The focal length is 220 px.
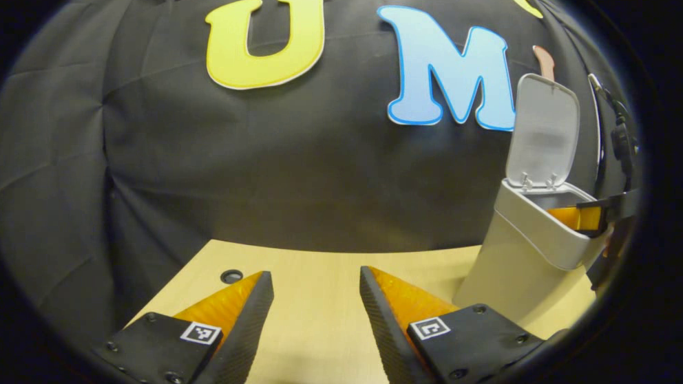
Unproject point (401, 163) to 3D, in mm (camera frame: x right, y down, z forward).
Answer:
(136, -71, 478)

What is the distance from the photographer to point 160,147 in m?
0.453

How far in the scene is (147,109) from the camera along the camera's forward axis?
1.331 feet

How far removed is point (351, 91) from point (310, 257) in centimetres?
48.6

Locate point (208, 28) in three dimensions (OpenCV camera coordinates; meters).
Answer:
(-0.332, -0.487, 0.339)

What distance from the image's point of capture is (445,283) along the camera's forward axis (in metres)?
0.469

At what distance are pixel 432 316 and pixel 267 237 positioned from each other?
0.558m

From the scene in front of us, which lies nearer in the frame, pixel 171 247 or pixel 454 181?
pixel 454 181

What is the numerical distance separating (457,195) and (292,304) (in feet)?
1.614

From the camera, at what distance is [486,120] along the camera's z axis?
1.414 ft

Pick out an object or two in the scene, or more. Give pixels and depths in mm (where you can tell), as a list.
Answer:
- light wooden table [312, 268]: 539 mm
- white desktop bin [525, 254]

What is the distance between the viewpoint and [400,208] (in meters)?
0.534

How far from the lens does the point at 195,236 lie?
0.584 metres

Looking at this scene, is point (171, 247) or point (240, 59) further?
point (171, 247)

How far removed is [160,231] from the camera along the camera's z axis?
0.574 metres

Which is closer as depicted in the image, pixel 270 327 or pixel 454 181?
pixel 270 327

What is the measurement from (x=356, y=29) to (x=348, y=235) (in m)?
0.576

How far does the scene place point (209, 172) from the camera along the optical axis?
489 millimetres
